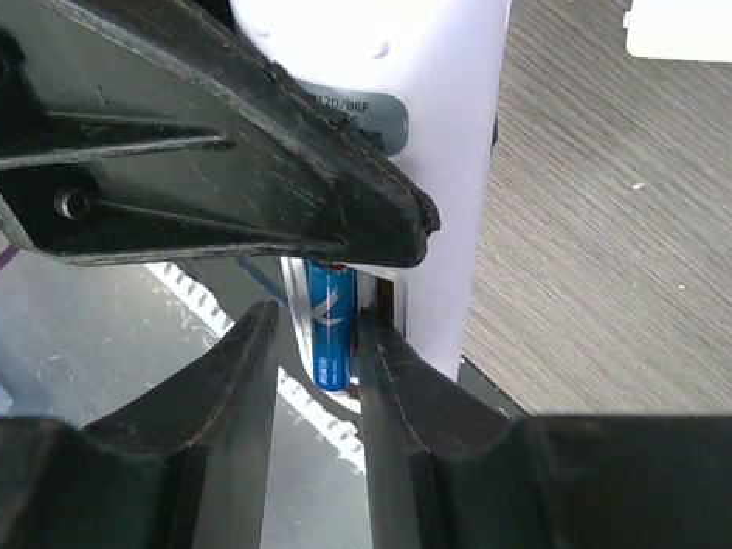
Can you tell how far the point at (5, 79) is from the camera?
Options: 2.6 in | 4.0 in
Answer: 4.0 in
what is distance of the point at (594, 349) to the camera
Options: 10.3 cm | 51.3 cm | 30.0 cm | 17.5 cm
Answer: 30.0 cm
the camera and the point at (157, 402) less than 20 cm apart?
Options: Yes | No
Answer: Yes
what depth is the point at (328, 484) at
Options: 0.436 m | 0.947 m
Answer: 0.436 m
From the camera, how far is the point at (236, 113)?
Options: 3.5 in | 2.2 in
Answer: 3.5 in
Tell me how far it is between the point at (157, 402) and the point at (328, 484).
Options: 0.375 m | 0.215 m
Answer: 0.375 m
